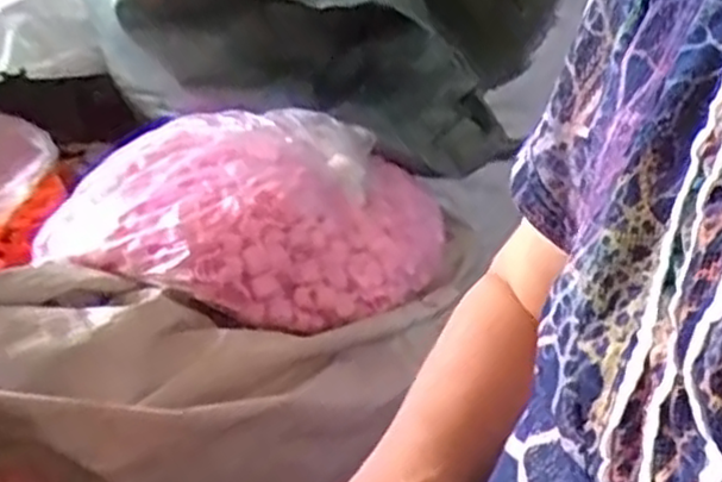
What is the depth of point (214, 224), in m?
0.60
